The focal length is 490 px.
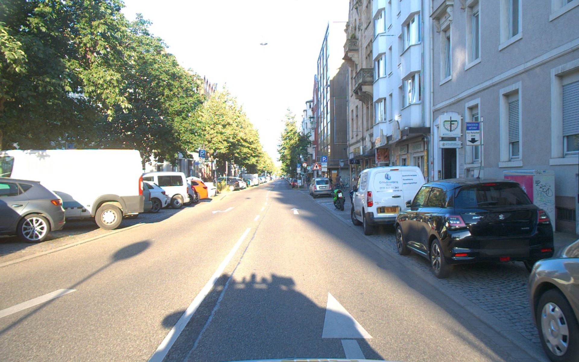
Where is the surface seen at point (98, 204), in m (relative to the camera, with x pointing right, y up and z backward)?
(-5.66, -0.72, -14.08)

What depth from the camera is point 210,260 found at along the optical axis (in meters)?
9.39

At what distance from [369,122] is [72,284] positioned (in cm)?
3302

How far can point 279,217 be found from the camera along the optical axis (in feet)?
66.5

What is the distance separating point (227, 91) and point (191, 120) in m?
35.9

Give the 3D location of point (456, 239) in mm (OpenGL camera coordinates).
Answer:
(2347, -849, -7033)

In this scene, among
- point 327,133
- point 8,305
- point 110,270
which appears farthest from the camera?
point 327,133

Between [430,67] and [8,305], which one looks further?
[430,67]

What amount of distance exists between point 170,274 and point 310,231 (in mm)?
7404

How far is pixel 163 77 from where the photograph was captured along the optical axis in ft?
99.0

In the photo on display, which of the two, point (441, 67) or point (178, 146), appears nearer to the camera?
point (441, 67)

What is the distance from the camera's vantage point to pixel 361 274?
26.4 feet

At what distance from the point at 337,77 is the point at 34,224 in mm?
61786

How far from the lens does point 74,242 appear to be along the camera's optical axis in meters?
11.6

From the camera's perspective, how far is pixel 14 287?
6.87 meters

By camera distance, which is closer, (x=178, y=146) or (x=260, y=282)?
(x=260, y=282)

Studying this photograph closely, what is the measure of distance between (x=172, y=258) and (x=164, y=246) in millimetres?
1910

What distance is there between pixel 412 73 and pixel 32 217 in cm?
1860

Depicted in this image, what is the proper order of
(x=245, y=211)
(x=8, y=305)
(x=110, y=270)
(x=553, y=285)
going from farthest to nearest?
(x=245, y=211) > (x=110, y=270) > (x=8, y=305) > (x=553, y=285)

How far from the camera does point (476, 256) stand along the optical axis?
23.2 feet

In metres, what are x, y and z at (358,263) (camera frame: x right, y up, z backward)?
(1.21, -1.55, -9.26)

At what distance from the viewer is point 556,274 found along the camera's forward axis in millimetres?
4089

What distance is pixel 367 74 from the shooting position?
36.6 meters
